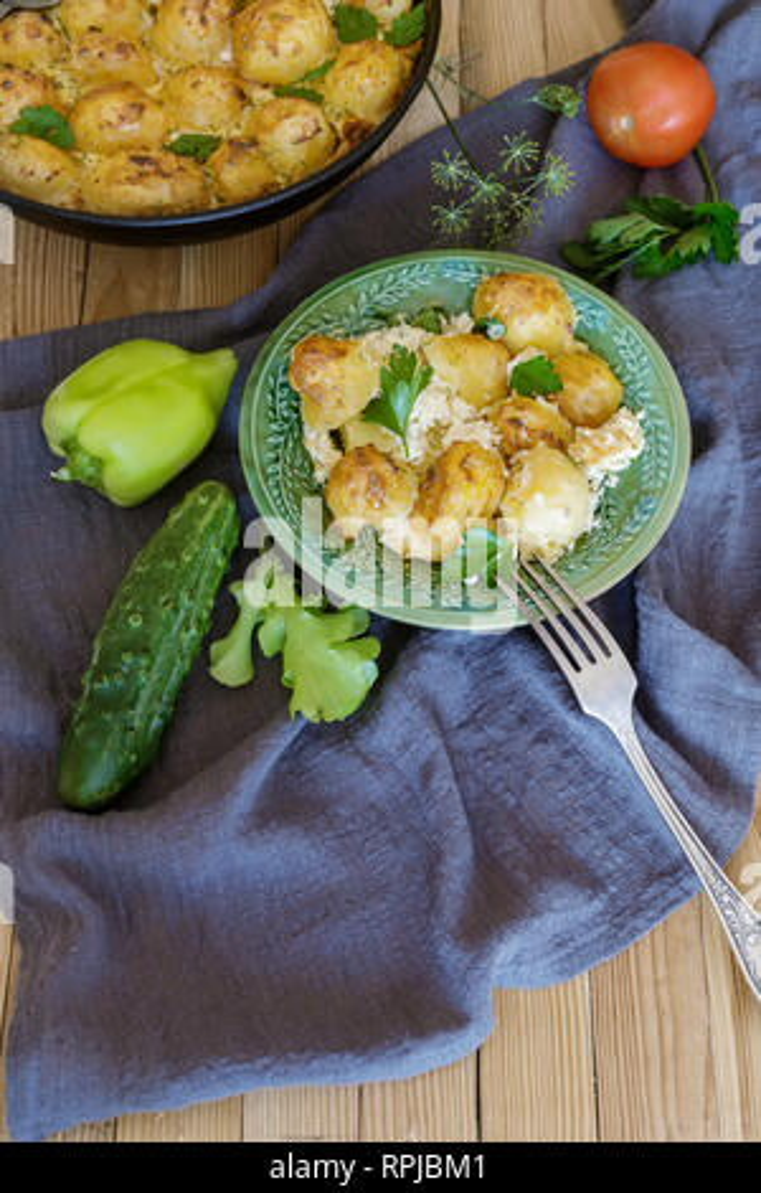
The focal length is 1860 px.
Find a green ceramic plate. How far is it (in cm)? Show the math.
Location: (455, 293)
Opposite edges: (242, 430), (688, 450)
Size in the image = √((688 − 242)² + (450 − 430)²) = 446 px
Actual size ≈ 21.7 cm
Distance from the camera = focal length × actual size / size in the image = 1860 × 21.7 / 446 = 90.5 cm
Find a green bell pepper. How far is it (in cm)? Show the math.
Location: (138, 417)
Opposite edges: (54, 473), (237, 361)
Size in the image = √((237 − 54)² + (473 − 361)²) = 215 px
Actual size ≈ 10.5 cm
Distance from the camera = focal length × actual size / size in the image = 1860 × 10.5 / 215 = 90.8 cm
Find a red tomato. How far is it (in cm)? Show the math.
Location: (650, 102)
Opposite edges: (589, 110), (714, 97)
Size in the image = √((714 − 589)² + (110 − 97)²) = 126 px
Actual size ≈ 6.7 cm
Distance from the camera = focal length × actual size / size in the image = 1860 × 6.7 / 126 = 98.9 cm
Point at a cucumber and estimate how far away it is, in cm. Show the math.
Location: (148, 648)
Opposite edges: (77, 808), (219, 486)
Size in the image = √((219 − 77)² + (808 − 486)²) = 352 px
Actual size ≈ 16.5 cm
Distance from the camera = focal length × actual size / size in the image = 1860 × 16.5 / 352 = 87.2 cm
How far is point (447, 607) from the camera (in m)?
0.854
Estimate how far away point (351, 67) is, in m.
0.962
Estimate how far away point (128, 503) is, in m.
0.933
